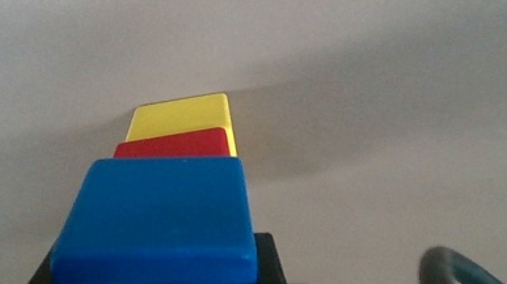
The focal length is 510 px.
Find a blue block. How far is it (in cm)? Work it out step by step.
Position in the image: (155, 263)
Opposite edges: (51, 270), (256, 270)
Span in pixels = 256 - 51 = 205 px
Physical span ≈ 4.8 cm
Distance from the camera = focal length * physical span / span in pixels = 510 * 4.8 / 205 = 11.9 cm
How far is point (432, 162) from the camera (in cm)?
28.1
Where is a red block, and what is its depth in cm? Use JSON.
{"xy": [201, 143], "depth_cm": 21.3}
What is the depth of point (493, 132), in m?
0.275
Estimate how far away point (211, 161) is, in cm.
15.8
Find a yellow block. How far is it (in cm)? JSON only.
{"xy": [207, 110], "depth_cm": 25.3}
